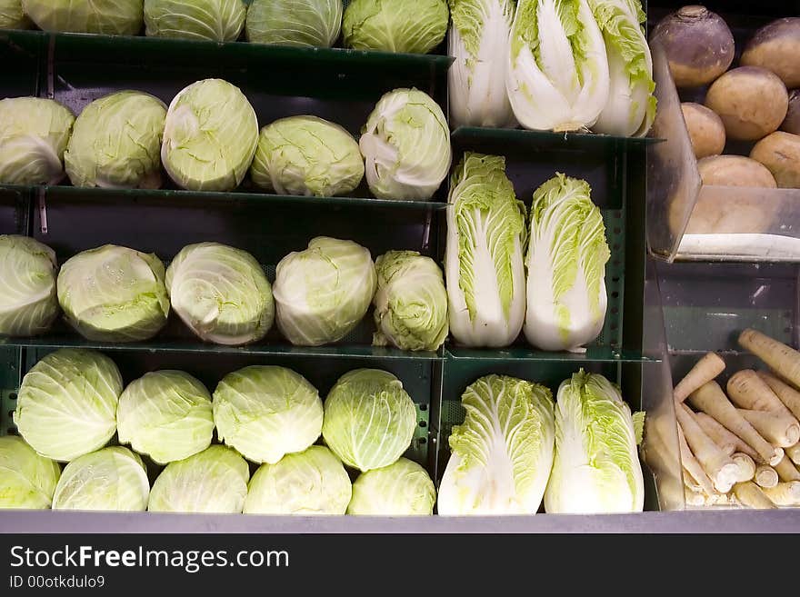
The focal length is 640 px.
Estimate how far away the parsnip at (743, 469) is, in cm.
219.9
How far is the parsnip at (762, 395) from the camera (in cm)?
239.3
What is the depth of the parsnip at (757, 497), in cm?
217.4
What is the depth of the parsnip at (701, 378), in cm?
241.2
